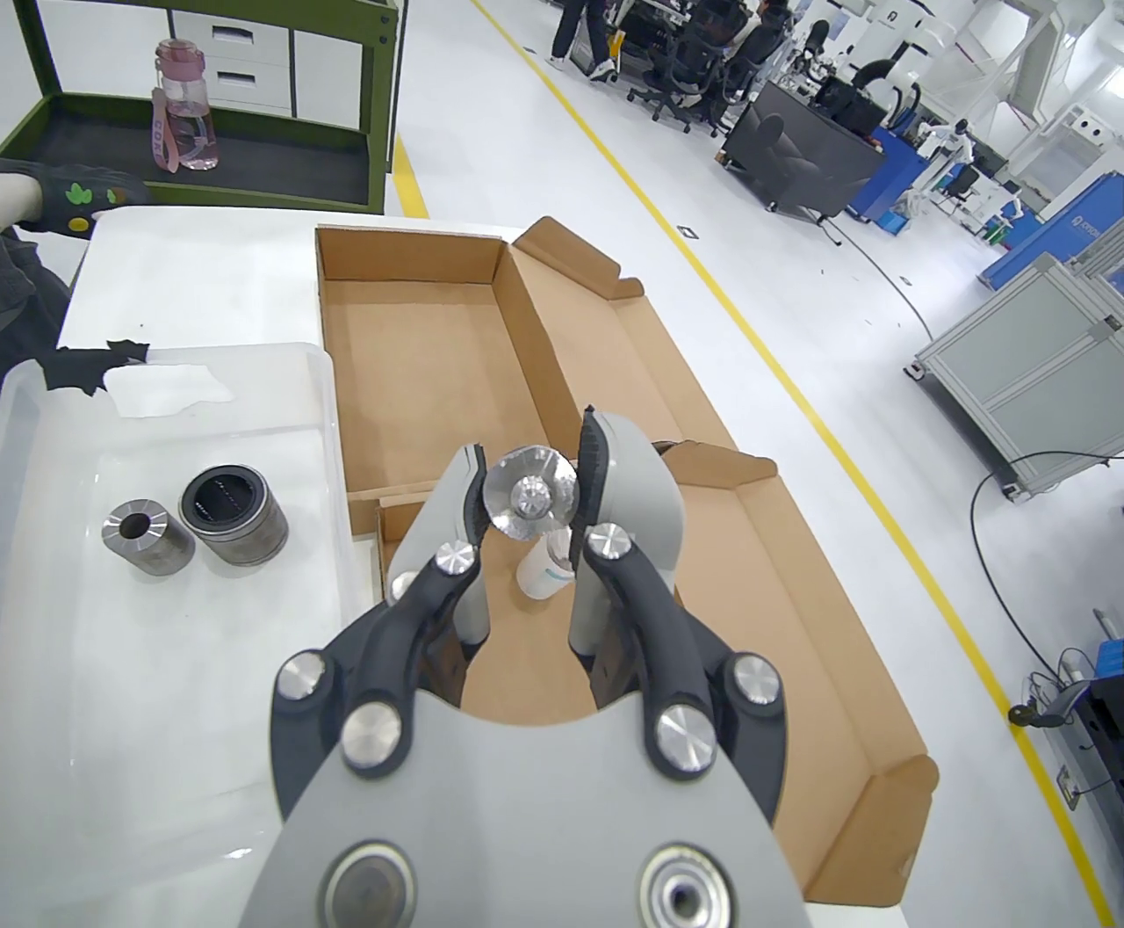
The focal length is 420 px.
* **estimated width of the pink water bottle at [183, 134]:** 4 inches
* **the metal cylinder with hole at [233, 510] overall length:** 3 inches
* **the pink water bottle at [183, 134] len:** 9 inches
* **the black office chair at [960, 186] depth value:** 208 inches
